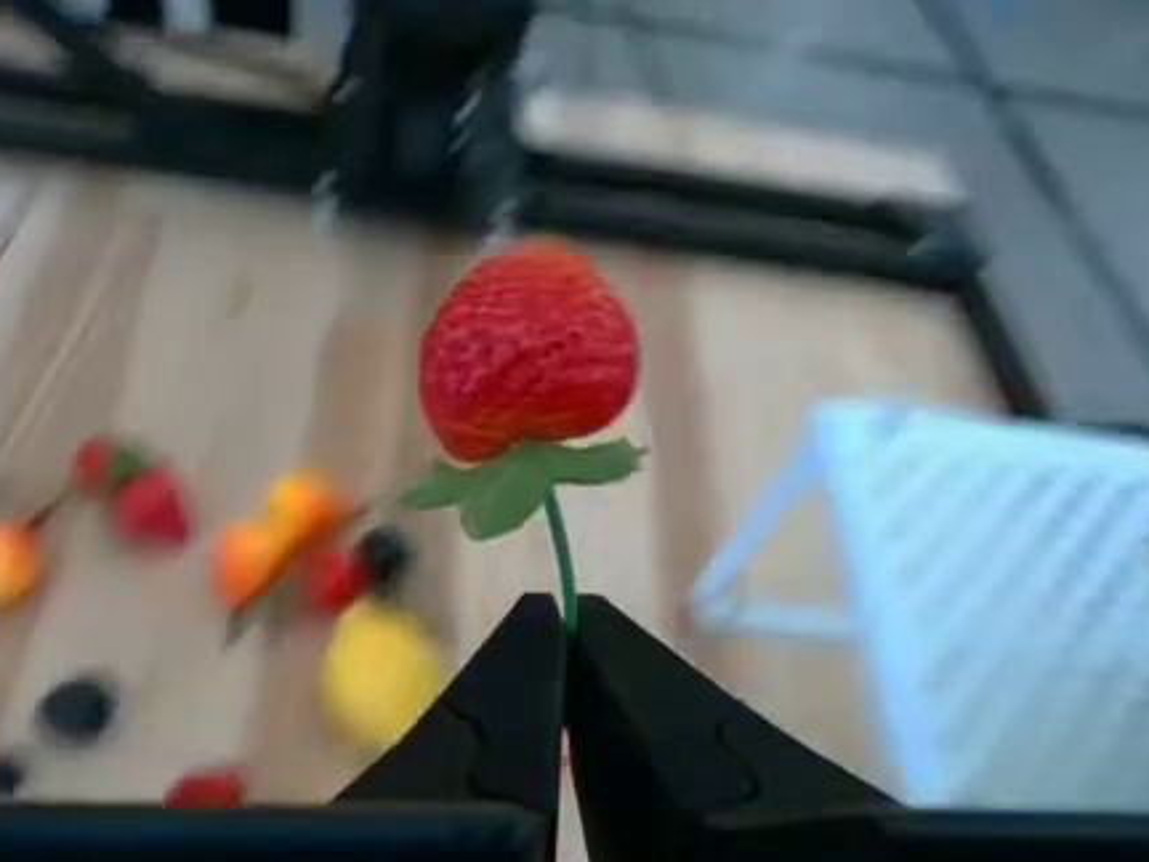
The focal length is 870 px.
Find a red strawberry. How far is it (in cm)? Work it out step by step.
Location: (147, 504)
Endpoints: (116, 519), (183, 500)
Apparent span = sqrt((183 - 116)^2 + (519 - 500)^2) = 70 px
Real span: about 2.8 cm
Depth = focal length * real span / apparent span = 870 * 2.8 / 70 = 34.8 cm
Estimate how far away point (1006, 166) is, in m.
2.318
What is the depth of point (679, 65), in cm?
239.3
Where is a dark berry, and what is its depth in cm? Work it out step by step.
Location: (75, 706)
Endpoints: (38, 710), (115, 710)
Apparent span = 115 - 38 = 77 px
Real span: about 2.7 cm
Depth = focal length * real span / apparent span = 870 * 2.7 / 77 = 30.5 cm
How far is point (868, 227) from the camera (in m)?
0.580
